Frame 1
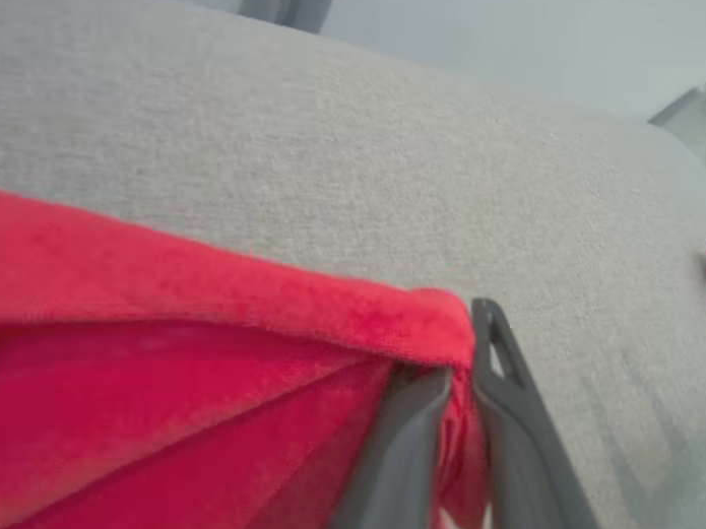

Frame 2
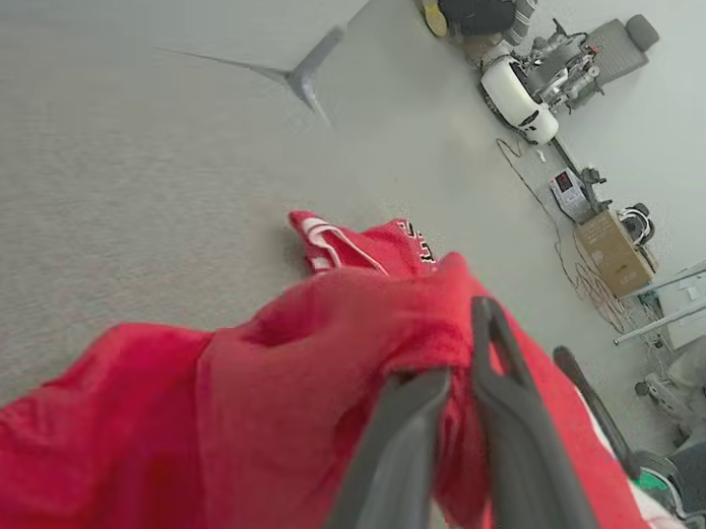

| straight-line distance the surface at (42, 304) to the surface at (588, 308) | 95 in |
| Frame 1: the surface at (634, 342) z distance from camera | 12 in |
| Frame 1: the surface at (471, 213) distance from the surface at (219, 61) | 6 in |
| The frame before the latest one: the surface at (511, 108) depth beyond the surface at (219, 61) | 4 in |
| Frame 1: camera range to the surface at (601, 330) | 11 in |
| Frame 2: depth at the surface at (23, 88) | 12 in |
